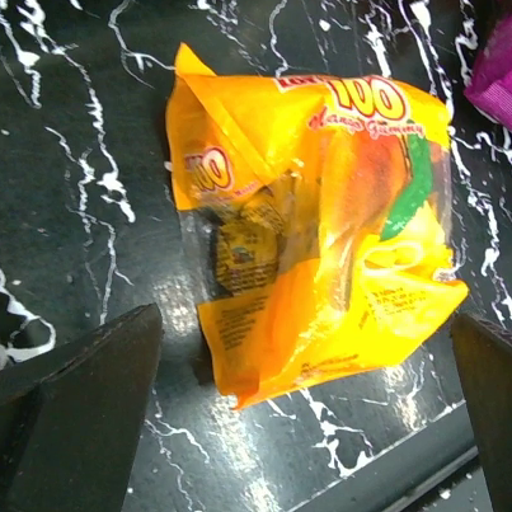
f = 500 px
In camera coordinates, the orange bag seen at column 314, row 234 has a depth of 19.7 cm.
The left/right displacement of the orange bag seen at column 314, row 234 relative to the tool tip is 0.1 cm right.
